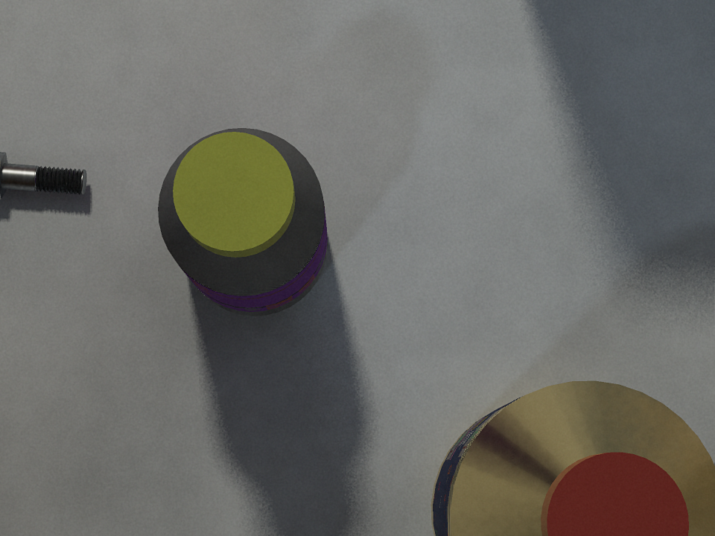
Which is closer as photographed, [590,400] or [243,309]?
[590,400]

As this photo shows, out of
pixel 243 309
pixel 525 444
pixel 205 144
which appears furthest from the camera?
pixel 243 309

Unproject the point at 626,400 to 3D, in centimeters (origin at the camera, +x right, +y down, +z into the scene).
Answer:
(6.4, 3.1, 44.0)

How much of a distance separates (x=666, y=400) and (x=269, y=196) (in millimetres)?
161

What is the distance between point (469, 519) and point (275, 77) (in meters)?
0.186

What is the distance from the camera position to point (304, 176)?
1.601 feet

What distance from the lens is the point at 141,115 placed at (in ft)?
1.869

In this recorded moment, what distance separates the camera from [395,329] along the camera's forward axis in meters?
0.562

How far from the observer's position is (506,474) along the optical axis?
42.8 centimetres

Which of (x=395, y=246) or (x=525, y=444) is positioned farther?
(x=395, y=246)

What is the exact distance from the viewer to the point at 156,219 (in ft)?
1.857

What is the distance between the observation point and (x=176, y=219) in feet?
1.581

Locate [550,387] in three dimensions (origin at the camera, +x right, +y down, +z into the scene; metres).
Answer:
(0.046, 0.029, 0.446)

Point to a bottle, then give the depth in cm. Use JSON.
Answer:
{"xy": [245, 220], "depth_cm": 46.2}

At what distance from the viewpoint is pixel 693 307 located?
56.3 centimetres

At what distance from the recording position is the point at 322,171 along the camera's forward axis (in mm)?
568

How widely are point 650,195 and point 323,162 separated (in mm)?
100
